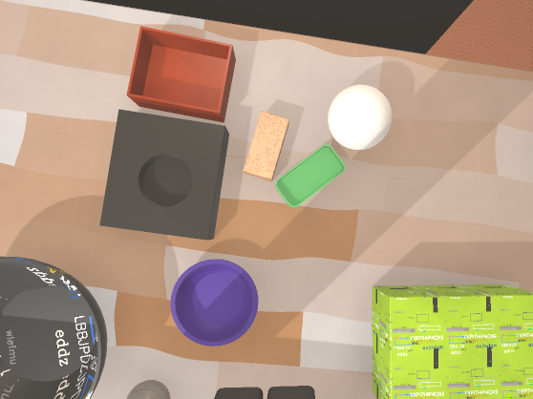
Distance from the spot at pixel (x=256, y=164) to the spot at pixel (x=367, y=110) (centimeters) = 12.5 centimeters
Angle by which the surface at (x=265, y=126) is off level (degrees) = 0 deg
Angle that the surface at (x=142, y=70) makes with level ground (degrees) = 89 deg
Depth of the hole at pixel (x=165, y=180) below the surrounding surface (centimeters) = 1.6 centimeters
